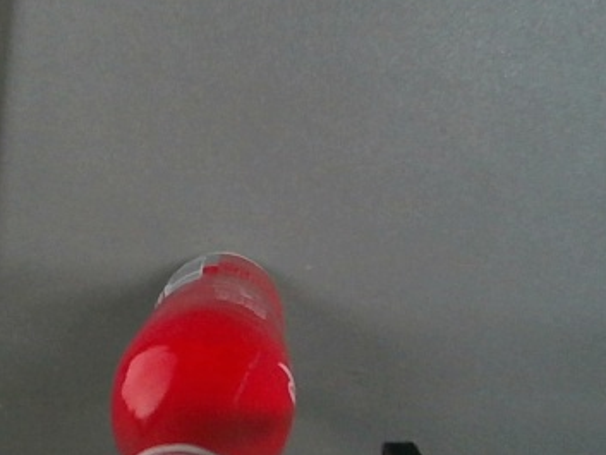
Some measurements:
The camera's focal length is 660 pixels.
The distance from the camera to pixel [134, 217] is 11.2 in.
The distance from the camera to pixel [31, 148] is 10.8 in.
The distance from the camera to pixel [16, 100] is 10.7 in.
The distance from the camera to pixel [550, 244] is 12.0 in.
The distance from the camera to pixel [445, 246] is 11.8 in.
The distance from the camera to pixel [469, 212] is 11.8 in.
